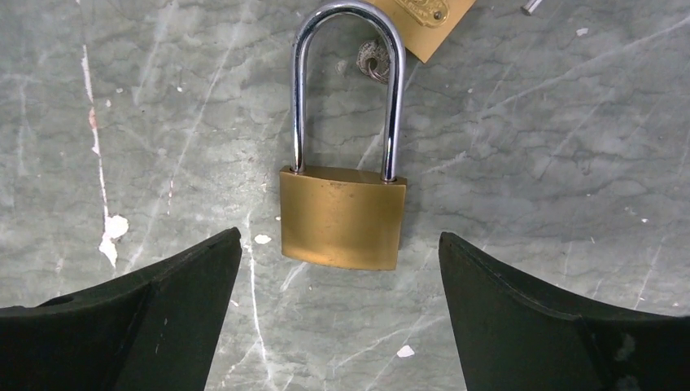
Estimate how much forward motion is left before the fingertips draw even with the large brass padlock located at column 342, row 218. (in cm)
1.2 centimeters
